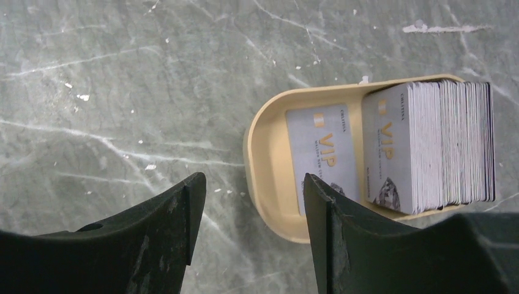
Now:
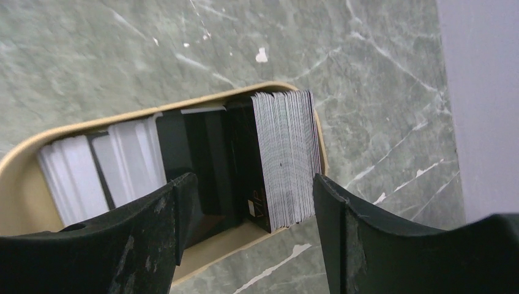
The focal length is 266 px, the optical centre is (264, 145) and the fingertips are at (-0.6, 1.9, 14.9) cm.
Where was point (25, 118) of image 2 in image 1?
[172, 112]
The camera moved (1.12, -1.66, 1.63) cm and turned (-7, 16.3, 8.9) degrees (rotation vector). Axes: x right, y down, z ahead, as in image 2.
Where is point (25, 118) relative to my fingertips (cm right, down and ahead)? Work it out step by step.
Same point in image 1: (172, 112)
Lens distortion: small
Without the rotation = (172, 112) rotated by (7, -16.3, -8.9) degrees = (64, 94)
Disparity in x = 64 - 25 = 39 px
Pixels from centre = 64 - 264 = -200 px
Depth = (focal length * move right - pixels from centre * move ahead) / disparity = (266 * 1.12 - (-200) * 1.63) / 39 = (297.92 - (-326)) / 39 = 623.92 / 39 = 16.0 cm
Right of the camera: about -14.6 cm
Down from the camera: about -1.7 cm
Offset = (right, down, depth) - fingertips = (-14.6, -1.7, 16.0) - (-0.6, 1.9, 14.9) = (-14.0, -3.6, 1.1) cm
Between the fingers? no
